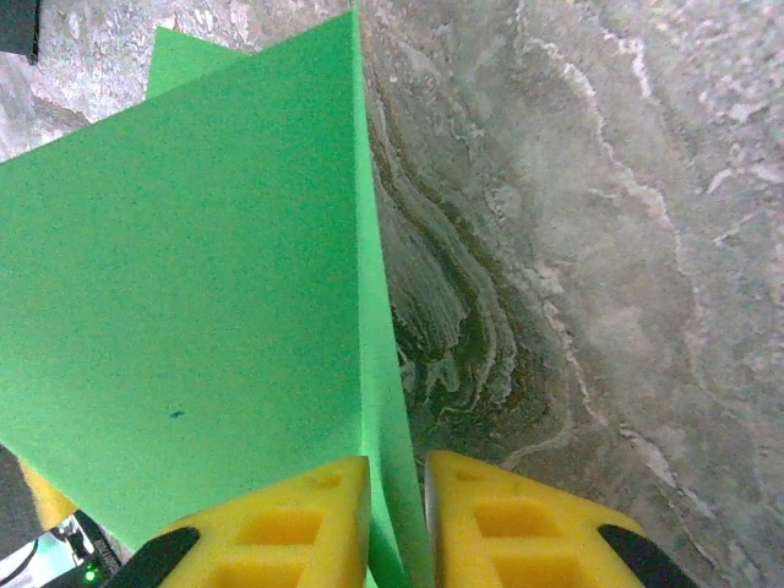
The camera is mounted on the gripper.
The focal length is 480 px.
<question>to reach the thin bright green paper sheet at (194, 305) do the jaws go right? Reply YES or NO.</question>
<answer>NO</answer>
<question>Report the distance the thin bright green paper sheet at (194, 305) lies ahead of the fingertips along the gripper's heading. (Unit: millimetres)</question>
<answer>30mm</answer>
